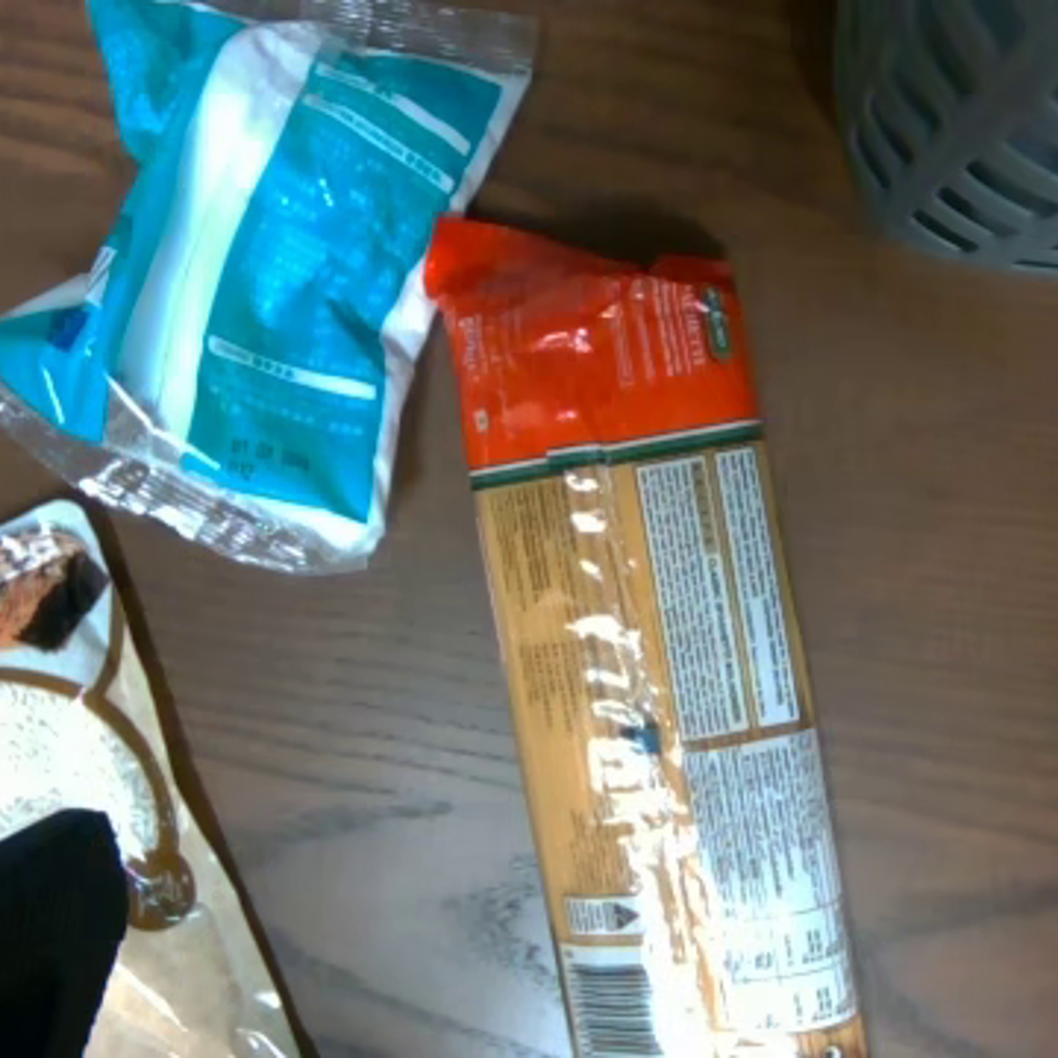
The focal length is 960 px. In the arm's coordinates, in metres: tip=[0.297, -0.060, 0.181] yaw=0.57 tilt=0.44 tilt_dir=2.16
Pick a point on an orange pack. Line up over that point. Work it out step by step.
Orange pack: at (656, 674)
Where the gripper would land: (564, 647)
Offset right in the picture ≈ 0.025 m
Offset up in the picture ≈ -0.006 m
Picture right, in the arm's axes = (cos(yaw), sin(yaw)) = (cos(0.57), sin(0.57)) = (0.842, 0.540)
Picture up, in the arm's axes = (-sin(yaw), cos(yaw)) = (-0.540, 0.842)
Move = offset right × picture right + offset up × picture up = 0.025 × (0.842, 0.540) + (-0.006) × (-0.540, 0.842) = (0.024, 0.008) m
Target = tip + move = (0.297, -0.060) + (0.024, 0.008) = (0.321, -0.052) m
Length of the move = √(0.024² + 0.008²) = 0.025 m
Lined up to begin with (within 0.02 m)? 0.025 ≥ 0.02, so no
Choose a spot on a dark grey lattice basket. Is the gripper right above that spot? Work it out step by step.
Dark grey lattice basket: at (1056, 163)
Where the gripper would land: (564, 647)
Offset right in the picture ≈ 0.085 m
Offset up in the picture ≈ 0.097 m
Picture right, in the arm's axes = (cos(yaw), sin(yaw)) = (cos(0.57), sin(0.57)) = (0.842, 0.540)
Picture up, in the arm's axes = (-sin(yaw), cos(yaw)) = (-0.540, 0.842)
Move = offset right × picture right + offset up × picture up = 0.085 × (0.842, 0.540) + 0.097 × (-0.540, 0.842) = (0.019, 0.128) m
Target = tip + move = (0.297, -0.060) + (0.019, 0.128) = (0.316, 0.068) m
Length of the move = √(0.019² + 0.128²) = 0.129 m
Lined up (within 0.02 m)? 0.129 ≥ 0.02, so no
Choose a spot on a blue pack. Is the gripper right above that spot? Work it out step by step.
Blue pack: at (198, 377)
Where the gripper would land: (564, 647)
Offset right in the picture ≈ -0.089 m
Offset up in the picture ≈ 0.067 m
Picture right, in the arm's axes = (cos(yaw), sin(yaw)) = (cos(0.57), sin(0.57)) = (0.842, 0.540)
Picture up, in the arm's axes = (-sin(yaw), cos(yaw)) = (-0.540, 0.842)
Move = offset right × picture right + offset up × picture up = -0.089 × (0.842, 0.540) + 0.067 × (-0.540, 0.842) = (-0.111, 0.008) m
Target = tip + move = (0.297, -0.060) + (-0.111, 0.008) = (0.186, -0.052) m
Length of the move = √((-0.111)² + 0.008²) = 0.111 m
Lined up (within 0.02 m)? 0.111 ≥ 0.02, so no
